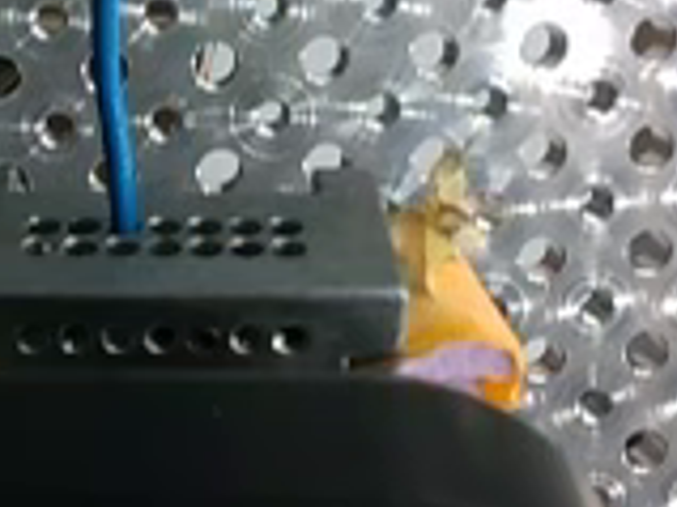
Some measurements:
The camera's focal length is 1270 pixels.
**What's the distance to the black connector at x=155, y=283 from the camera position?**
11 centimeters

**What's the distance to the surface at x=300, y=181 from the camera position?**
24 centimeters

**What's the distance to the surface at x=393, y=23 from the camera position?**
24 centimeters

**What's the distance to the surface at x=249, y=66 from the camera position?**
24 centimeters

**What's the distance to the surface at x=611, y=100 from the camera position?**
25 centimeters

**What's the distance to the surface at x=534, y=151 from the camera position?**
25 centimeters

